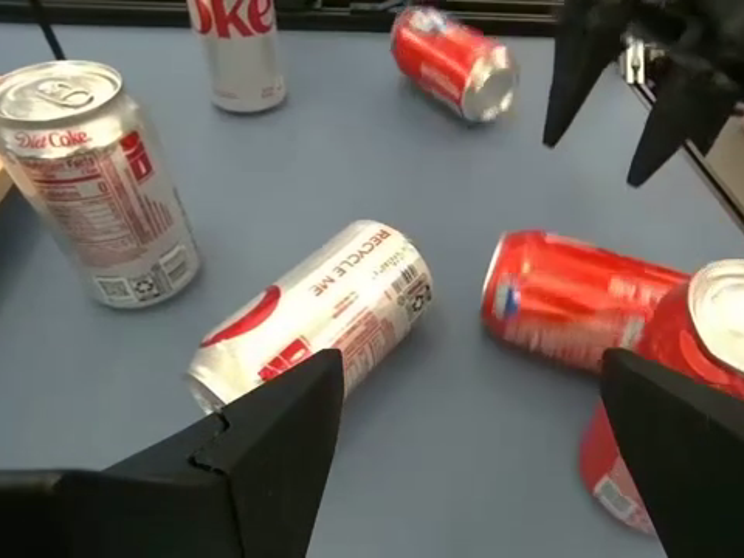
Q1. Should a rope on the silver-and-red can at [75, 141] be pulled rightwards to centre it in the frame?
A1. yes

Q2. Would the silver-and-red can at [75, 141] need a longer hook than the silver-red can at [233, 24] to pull it in to the camera?
A2. no

Q3. If the silver-and-red can at [75, 141] is towed to the left on screen, is it being pulled toward the slim can at [571, 293]?
A3. no

Q4. So that the arms' paths don't cross, which object should the left-hand arm in the image handle, the silver-red can at [233, 24] or the slim can at [571, 293]?
A4. the silver-red can

Q5. I want a half-size crop that excludes the silver-red can at [233, 24]. Which half do I discard, right or left?
A5. left

Q6. If the silver-red can at [233, 24] were picked up and set down right beside the silver-and-red can at [75, 141], would it have moved mostly away from the camera or toward the camera?
A6. toward the camera

